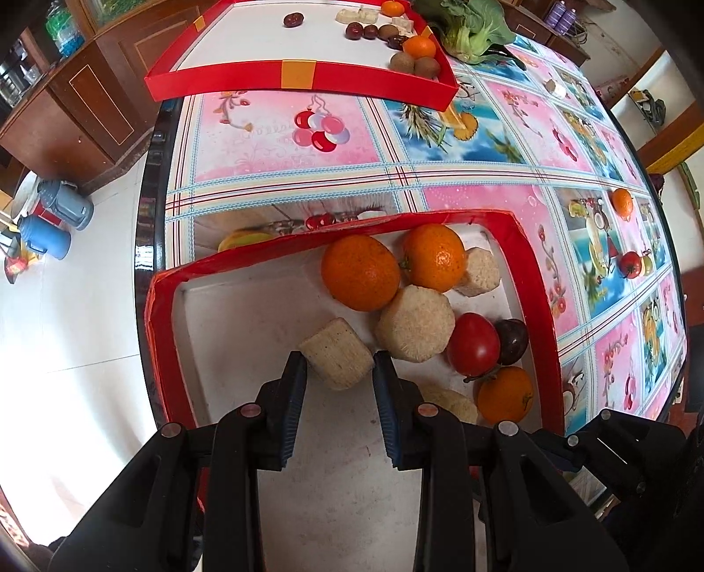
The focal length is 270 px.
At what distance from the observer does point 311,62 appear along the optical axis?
0.144 meters

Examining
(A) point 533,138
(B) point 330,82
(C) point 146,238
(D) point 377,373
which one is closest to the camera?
(D) point 377,373

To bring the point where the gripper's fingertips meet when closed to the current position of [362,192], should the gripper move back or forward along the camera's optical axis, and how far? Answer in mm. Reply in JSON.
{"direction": "forward", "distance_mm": 32}

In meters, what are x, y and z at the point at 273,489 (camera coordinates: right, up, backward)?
(-0.035, -0.108, -0.114)

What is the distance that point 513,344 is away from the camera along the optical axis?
12.6cm

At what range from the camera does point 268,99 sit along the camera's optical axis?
0.560 feet

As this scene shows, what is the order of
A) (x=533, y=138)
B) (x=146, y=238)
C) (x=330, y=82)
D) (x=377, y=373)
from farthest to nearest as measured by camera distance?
(x=533, y=138) → (x=330, y=82) → (x=146, y=238) → (x=377, y=373)

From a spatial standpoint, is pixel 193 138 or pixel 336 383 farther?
pixel 193 138

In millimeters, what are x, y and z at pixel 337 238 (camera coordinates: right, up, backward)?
(0, 23, -121)

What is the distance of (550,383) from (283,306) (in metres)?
0.170

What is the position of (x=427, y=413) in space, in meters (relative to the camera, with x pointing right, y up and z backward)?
(0.028, -0.039, -0.075)

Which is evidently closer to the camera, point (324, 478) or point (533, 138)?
point (324, 478)

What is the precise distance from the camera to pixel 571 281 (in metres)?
0.165

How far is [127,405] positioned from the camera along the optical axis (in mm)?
768

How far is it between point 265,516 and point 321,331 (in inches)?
4.57

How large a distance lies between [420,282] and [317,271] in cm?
5.2

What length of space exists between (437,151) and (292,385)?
0.184m

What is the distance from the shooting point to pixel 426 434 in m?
0.070

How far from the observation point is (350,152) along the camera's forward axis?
169mm

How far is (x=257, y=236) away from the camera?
145 millimetres

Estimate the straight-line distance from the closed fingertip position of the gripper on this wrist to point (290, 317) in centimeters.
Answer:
3.1

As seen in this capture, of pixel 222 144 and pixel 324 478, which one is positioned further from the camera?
pixel 222 144

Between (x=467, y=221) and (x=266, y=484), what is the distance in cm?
18.4

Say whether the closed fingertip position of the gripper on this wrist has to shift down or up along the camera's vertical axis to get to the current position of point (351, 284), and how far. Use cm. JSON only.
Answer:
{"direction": "up", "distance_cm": 3.6}

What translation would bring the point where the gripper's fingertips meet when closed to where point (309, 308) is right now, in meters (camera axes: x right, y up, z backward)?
(-0.015, 0.025, -0.006)

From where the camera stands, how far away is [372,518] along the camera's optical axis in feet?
0.377

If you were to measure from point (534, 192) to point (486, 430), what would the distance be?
207mm
